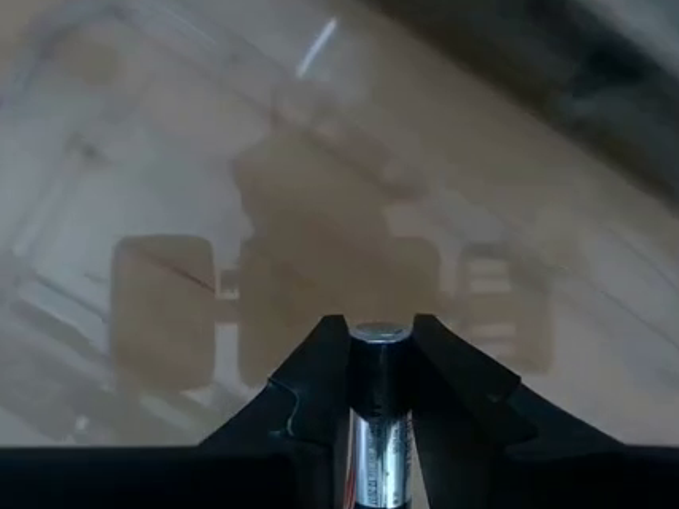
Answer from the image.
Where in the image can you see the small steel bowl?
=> I can't answer that: there isn't a small steel bowl in the photo.
